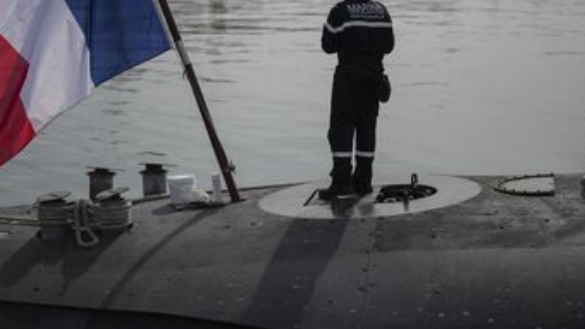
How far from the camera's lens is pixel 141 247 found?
1079cm

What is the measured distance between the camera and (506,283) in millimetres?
9497

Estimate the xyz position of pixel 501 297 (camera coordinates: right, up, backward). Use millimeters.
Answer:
(1506, -954, -9413)

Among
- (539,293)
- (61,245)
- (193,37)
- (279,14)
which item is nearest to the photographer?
(539,293)

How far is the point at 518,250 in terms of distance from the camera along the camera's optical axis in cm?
980

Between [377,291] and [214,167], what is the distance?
13.0 m

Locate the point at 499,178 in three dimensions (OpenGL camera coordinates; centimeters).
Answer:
(187, -12, -1173)

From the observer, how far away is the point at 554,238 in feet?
32.4

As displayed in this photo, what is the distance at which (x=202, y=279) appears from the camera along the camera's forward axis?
1013 cm

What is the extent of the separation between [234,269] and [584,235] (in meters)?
2.69

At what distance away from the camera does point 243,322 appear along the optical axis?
9730mm

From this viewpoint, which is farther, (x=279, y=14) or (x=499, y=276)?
(x=279, y=14)

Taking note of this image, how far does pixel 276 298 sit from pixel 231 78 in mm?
22993

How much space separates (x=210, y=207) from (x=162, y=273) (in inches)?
56.4

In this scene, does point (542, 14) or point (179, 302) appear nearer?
point (179, 302)

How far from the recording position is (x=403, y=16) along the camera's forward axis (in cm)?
4956

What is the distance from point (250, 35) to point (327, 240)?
106 ft

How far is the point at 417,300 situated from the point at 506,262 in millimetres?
743

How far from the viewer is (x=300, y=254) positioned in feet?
33.5

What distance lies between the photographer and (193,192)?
11.7 m

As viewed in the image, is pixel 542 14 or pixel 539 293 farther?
pixel 542 14

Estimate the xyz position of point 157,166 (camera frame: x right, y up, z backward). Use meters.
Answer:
(-1.34, -0.02, -12.83)

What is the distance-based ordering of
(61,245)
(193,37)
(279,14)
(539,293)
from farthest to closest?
(279,14) → (193,37) → (61,245) → (539,293)
